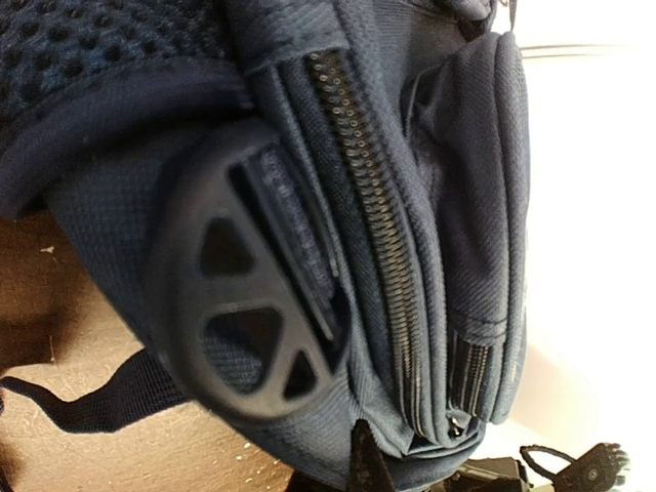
### Distance of the point at column 547, row 21 relative to the point at column 383, row 174 (mm)?
679

### Distance to the point at column 547, row 21 exceeds distance to the point at column 114, row 333 by how much (mm)?
323

### What's the range from the camera to the point at column 121, row 157 (mm)?
52

### Which is nearer to us in this shot, the point at column 383, row 174 or the point at column 222, row 479?
point at column 383, row 174

### what depth is the point at column 253, row 98 at
(in mm)
65

